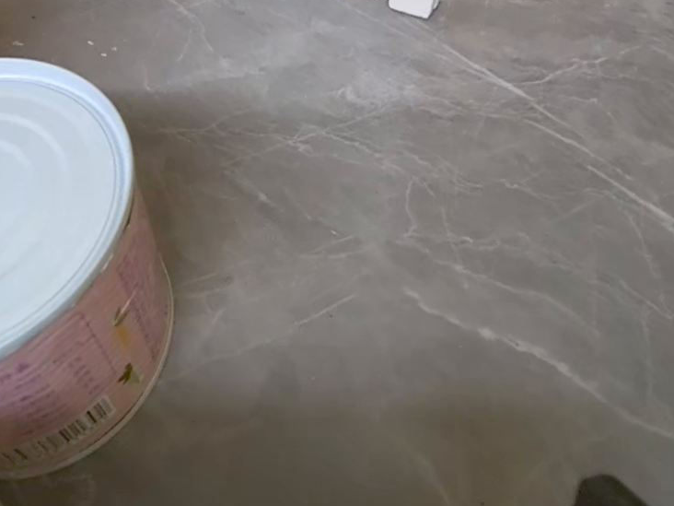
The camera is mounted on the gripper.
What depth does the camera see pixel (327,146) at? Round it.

About 22 centimeters

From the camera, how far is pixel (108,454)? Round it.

About 16 centimeters

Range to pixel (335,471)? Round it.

About 17 centimeters

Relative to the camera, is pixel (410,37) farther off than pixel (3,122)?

Yes

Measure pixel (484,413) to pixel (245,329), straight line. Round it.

About 7 centimeters

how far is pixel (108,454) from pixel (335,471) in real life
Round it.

About 6 centimeters

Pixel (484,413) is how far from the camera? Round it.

About 18 centimeters

